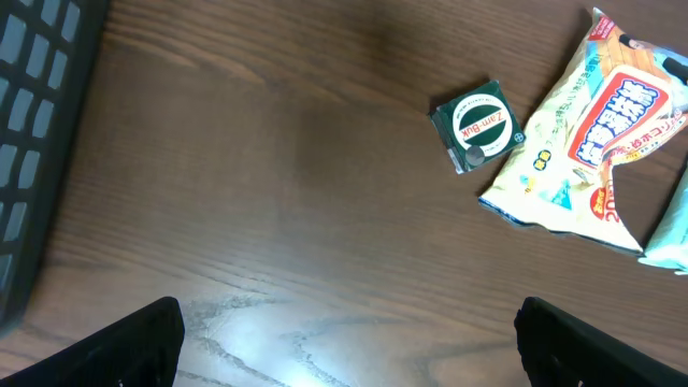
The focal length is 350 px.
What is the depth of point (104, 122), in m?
0.29
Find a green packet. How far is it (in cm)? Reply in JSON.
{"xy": [476, 123], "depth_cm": 30.6}
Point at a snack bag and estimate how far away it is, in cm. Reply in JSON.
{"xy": [610, 114], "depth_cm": 28.5}
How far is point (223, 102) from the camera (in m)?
0.31
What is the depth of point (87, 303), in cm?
28.4
